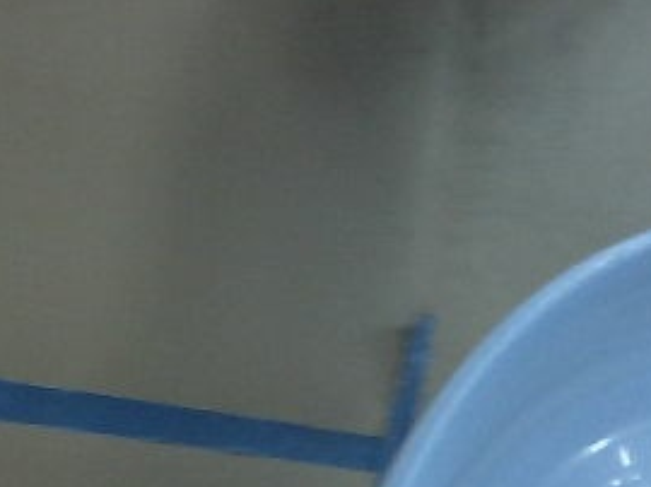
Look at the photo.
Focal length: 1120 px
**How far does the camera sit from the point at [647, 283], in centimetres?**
roughly 19.5 cm

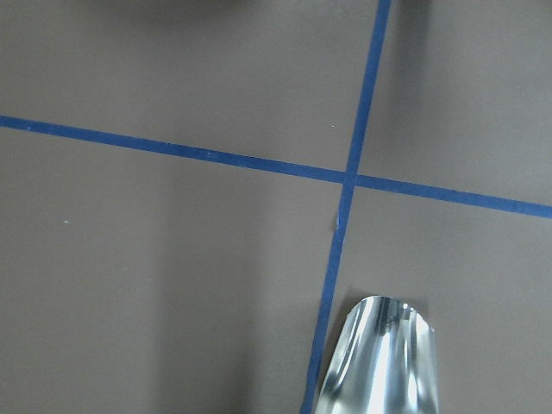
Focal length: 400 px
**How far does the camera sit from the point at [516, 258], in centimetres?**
roughly 33.0 cm

